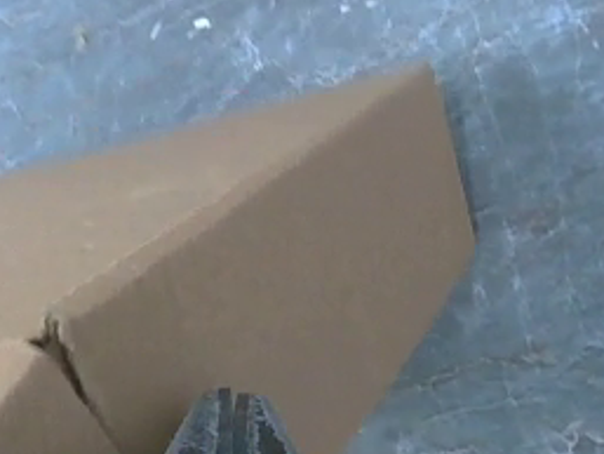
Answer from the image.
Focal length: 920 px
pixel 327,154 distance from lens: 0.21 metres
pixel 203,241 distance from lens: 0.16 metres
pixel 537,107 distance from lens: 0.30 metres
pixel 433,448 distance from lens: 0.29 metres
pixel 205,269 distance from lens: 0.16 metres
